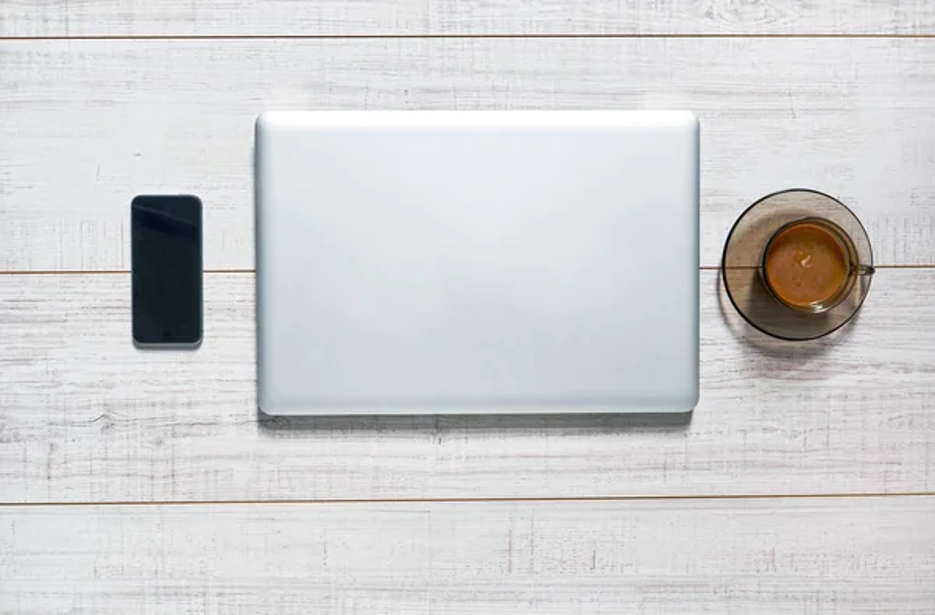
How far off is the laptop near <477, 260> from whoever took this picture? roughly 1097 mm
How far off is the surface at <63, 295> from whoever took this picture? roughly 1115 mm
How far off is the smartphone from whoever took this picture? roughly 1110 mm
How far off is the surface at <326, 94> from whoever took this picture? roughly 1107 mm
